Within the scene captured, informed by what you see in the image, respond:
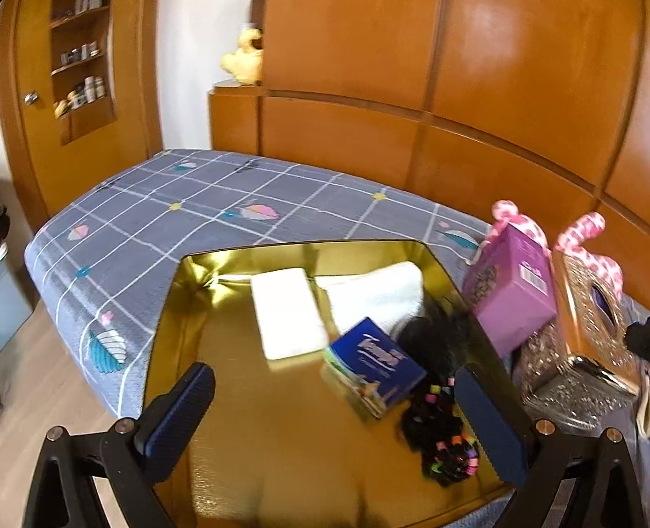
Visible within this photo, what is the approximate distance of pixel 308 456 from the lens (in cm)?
18.7

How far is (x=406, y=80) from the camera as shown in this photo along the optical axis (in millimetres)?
450

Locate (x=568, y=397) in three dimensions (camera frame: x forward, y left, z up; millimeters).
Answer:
(161, -211, -113)

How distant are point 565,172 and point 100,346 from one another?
77.5 cm

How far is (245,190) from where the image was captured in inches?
20.47

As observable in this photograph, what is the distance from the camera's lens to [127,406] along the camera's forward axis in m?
0.206

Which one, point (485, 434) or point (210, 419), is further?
point (210, 419)

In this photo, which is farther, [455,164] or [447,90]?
[455,164]

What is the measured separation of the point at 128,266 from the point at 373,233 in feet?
1.199

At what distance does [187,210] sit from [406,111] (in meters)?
0.447

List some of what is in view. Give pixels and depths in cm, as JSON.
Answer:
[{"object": "bed", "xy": [186, 214], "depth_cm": 44.8}, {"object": "gold tray", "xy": [252, 458], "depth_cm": 18.3}, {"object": "blue pack", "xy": [374, 366], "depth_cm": 21.7}, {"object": "folded white towel", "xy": [376, 297], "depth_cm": 28.0}, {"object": "purple box", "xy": [514, 294], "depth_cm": 20.8}]

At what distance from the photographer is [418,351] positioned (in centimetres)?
23.3

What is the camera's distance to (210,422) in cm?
20.2

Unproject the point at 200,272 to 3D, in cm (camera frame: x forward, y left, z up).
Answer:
(30.8, 14.2, -0.9)

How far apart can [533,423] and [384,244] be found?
27.7 cm

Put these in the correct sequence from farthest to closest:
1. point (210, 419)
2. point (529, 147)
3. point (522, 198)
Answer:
point (522, 198) > point (529, 147) > point (210, 419)

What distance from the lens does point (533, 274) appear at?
220mm

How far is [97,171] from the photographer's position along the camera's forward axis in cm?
127.0
